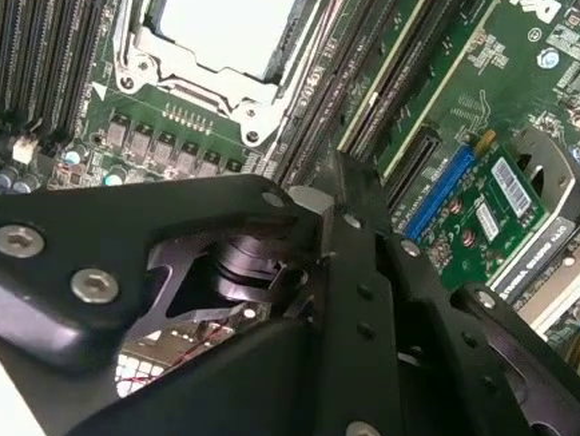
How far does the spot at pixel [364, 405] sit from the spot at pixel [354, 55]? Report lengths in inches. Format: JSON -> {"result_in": 6.5}
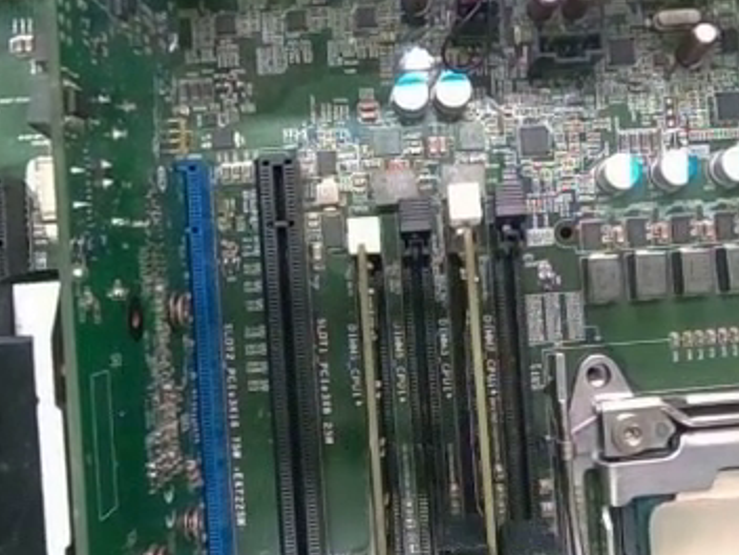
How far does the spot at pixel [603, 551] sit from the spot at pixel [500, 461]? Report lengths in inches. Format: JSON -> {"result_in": 1.2}
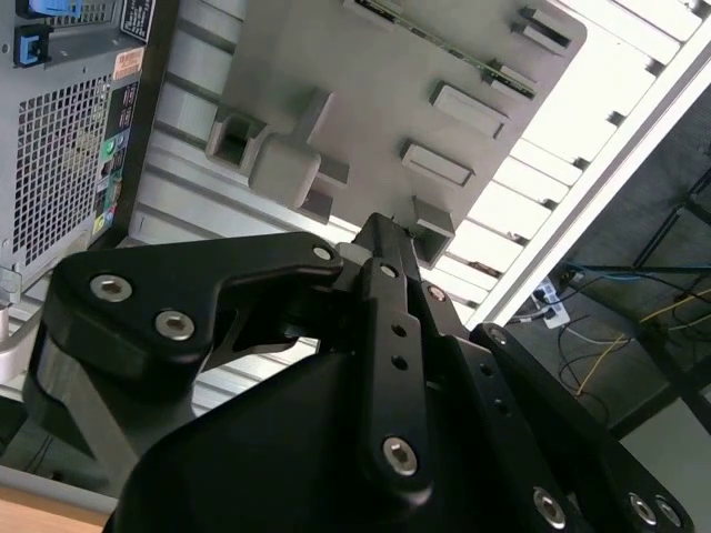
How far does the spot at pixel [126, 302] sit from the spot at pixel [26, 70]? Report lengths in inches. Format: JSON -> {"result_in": 7.4}
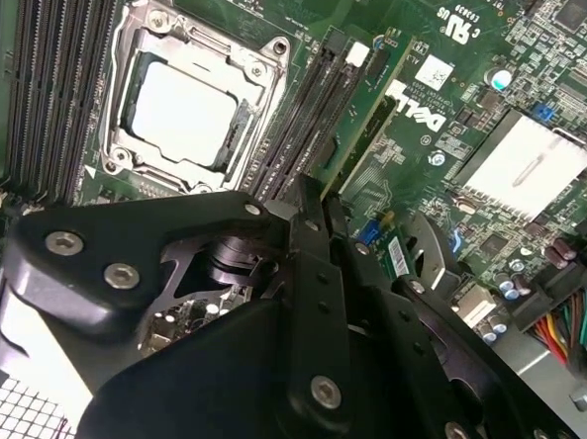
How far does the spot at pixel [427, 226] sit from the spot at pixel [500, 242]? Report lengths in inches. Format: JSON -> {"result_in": 2.9}
